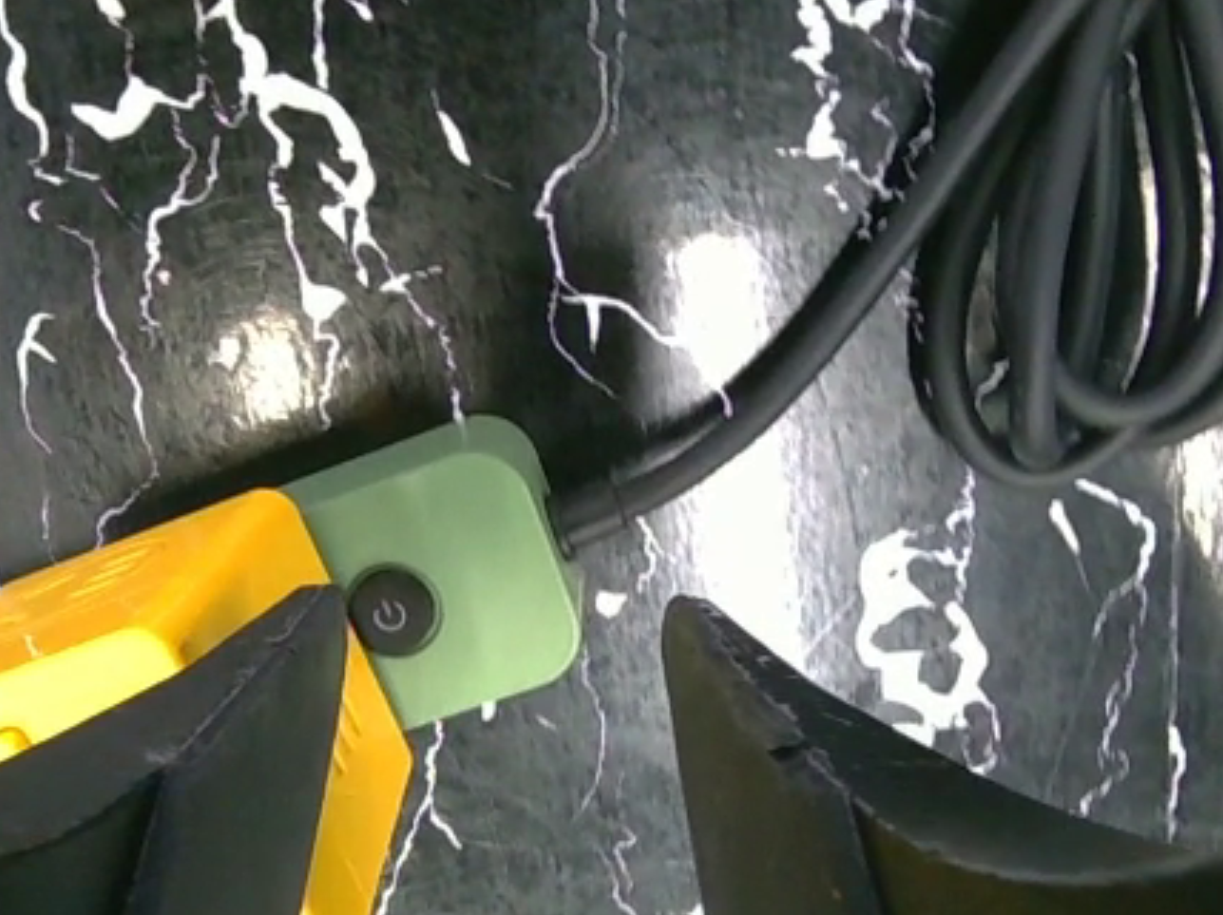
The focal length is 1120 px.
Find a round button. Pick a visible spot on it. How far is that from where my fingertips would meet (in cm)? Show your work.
Where the fingertips would meet: pixel (494, 631), depth ≈ 14.9 cm
Round button: pixel (394, 605), depth ≈ 19.5 cm
Forward = object depth − fingertip depth = 19.5 − 14.9 = 4.6 cm
Right of the fingertips ≈ -1.8 cm
Down from the fingertips ≈ 0.2 cm
Straight-line distance = √(forward² + right² + down²) = √(4.6² + (-1.8)² + 0.2²) = 4.9 cm
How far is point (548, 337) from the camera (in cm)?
21.3
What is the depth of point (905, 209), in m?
0.195
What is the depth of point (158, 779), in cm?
8.6
